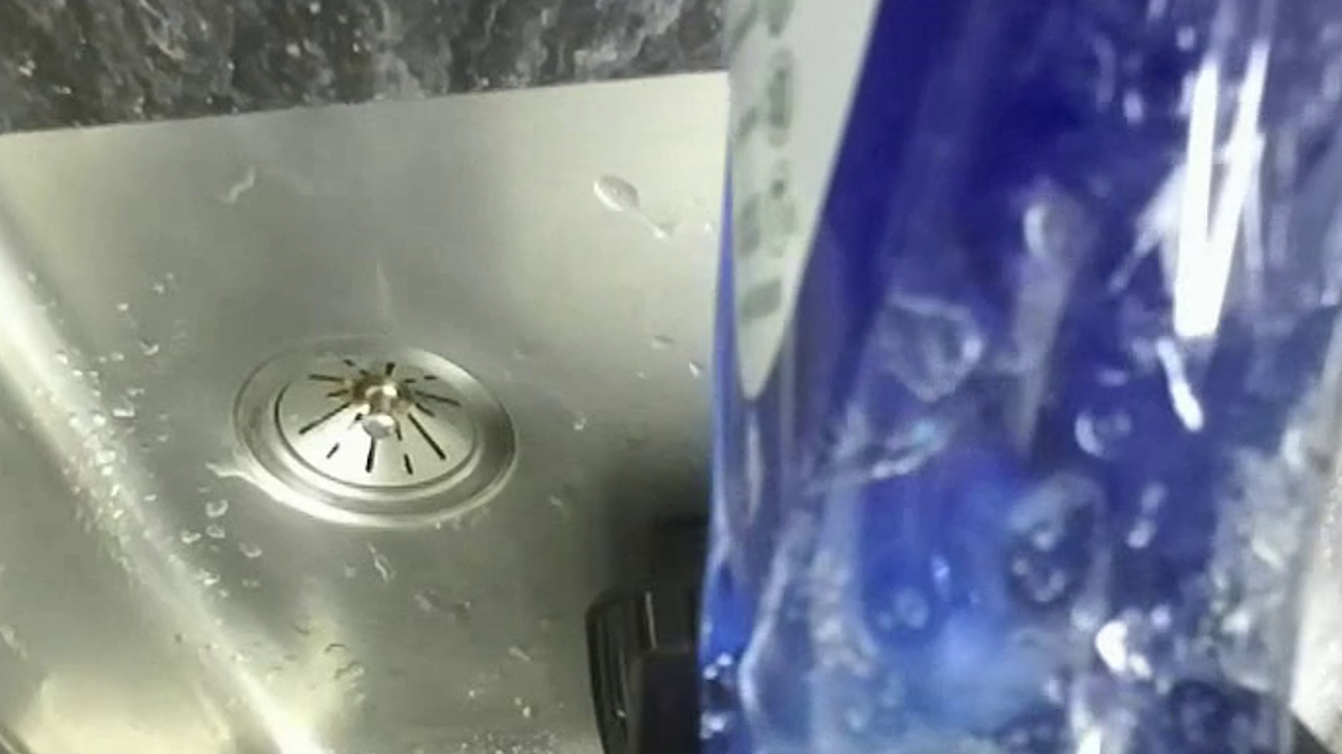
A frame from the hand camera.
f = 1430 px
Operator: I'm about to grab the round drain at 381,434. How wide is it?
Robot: It's about 0.111 m across.
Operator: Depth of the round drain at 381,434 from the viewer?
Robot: That's 0.599 m.
